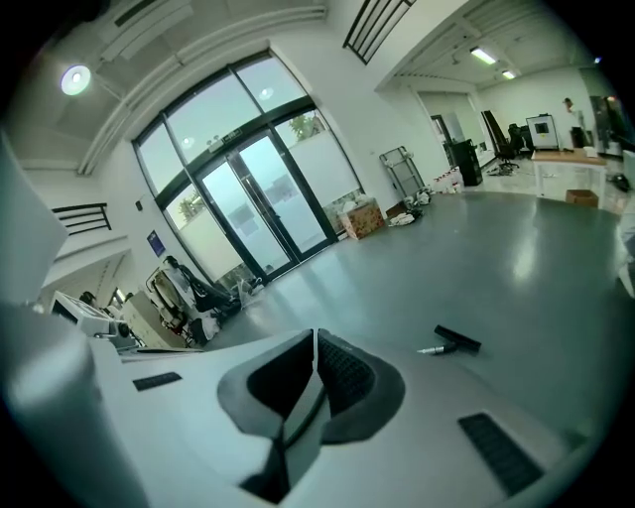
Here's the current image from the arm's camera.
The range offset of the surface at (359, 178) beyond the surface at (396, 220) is 40 centimetres.
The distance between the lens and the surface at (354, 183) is 260 centimetres.
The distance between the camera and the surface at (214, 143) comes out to 189 centimetres.
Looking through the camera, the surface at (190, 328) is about 197 centimetres away.
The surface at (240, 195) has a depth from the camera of 231 centimetres.
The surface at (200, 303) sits 207 centimetres from the camera.
